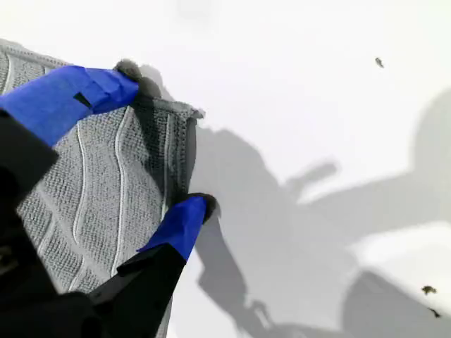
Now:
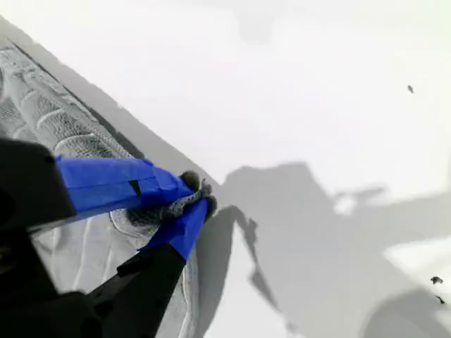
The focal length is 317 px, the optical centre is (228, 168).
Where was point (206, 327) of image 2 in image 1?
out of view
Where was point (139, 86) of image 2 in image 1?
hidden
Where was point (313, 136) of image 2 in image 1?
[305, 143]
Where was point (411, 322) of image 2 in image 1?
out of view
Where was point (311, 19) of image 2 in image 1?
out of view
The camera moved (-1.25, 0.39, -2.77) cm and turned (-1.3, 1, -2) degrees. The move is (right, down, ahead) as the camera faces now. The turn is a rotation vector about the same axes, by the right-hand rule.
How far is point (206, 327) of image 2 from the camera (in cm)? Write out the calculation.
In image 1: out of view, so can't triangulate
Depth ≈ 21.2 cm
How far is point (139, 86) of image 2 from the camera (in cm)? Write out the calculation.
In image 1: hidden, so can't triangulate
Depth ≈ 18.2 cm
